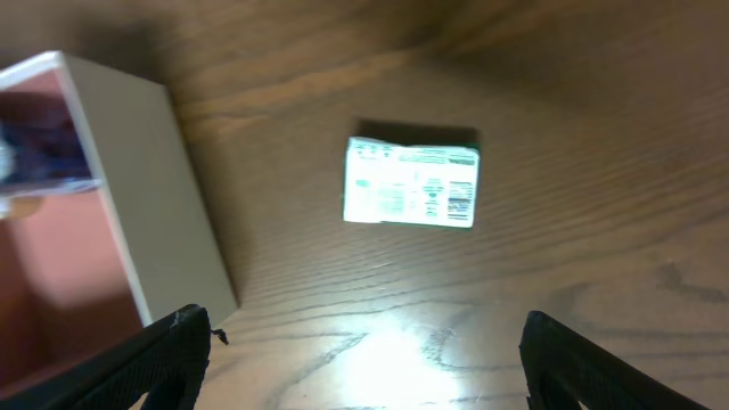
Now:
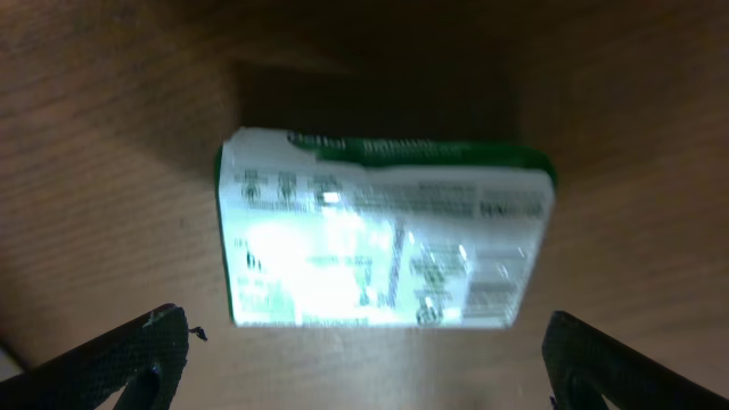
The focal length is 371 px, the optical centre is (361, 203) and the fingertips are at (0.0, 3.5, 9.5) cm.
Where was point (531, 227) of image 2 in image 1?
[470, 169]
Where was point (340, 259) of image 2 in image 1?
[393, 181]
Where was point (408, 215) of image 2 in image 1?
[419, 162]
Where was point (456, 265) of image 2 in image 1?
[440, 187]
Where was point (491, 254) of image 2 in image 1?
[455, 181]
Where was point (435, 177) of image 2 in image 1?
[430, 148]
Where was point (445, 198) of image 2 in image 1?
[433, 155]
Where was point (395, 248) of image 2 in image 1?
[415, 180]
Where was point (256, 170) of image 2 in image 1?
[362, 145]
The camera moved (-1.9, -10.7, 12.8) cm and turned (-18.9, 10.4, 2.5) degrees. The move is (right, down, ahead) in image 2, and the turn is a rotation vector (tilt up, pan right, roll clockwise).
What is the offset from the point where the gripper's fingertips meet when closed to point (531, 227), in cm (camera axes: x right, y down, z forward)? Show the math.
In image 1: (470, 169)
Lens distortion: small
With the camera's turn undone = (470, 169) rotated by (18.9, -10.4, -2.5) degrees = (401, 37)
Disparity in y = 37 - 227 = -190 px
Pixels from centre = 37 - 203 = -166 px
Depth = (focal length * move down - pixels from centre * move ahead) / disparity = (371 * (-10.7) - (-166) * 12.8) / (-190) = (-3969.7 - (-2124.8)) / (-190) = -1844.9 / (-190) = 9.7 cm
Right of the camera = (x - centre x) * depth / focal length = (531 - 361) * 9.7 / 371 = 4.4 cm
Down from the camera = (y - centre y) * depth / focal length = (227 - 203) * 9.7 / 371 = 0.6 cm
Offset = (right, down, depth) - fingertips = (4.4, 0.6, 9.7) - (0.0, 3.5, 9.5) = (4.4, -2.9, 0.2) cm
Between the fingers? no
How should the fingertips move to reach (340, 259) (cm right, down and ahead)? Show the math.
In image 1: (393, 181)
Lens distortion: small
With the camera's turn undone = (393, 181) rotated by (18.9, -10.4, -2.5) degrees = (321, 50)
Disparity in y = 50 - 259 = -209 px
Pixels from centre = 50 - 203 = -153 px
Depth = (focal length * move down - pixels from centre * move ahead) / disparity = (371 * (-10.7) - (-153) * 12.8) / (-209) = (-3969.7 - (-1958.4)) / (-209) = -2011.3 / (-209) = 9.6 cm
Right of the camera = (x - centre x) * depth / focal length = (340 - 361) * 9.6 / 371 = -0.5 cm
Down from the camera = (y - centre y) * depth / focal length = (259 - 203) * 9.6 / 371 = 1.4 cm
Offset = (right, down, depth) - fingertips = (-0.5, 1.4, 9.6) - (0.0, 3.5, 9.5) = (-0.5, -2.1, 0.1) cm
Between the fingers? maybe
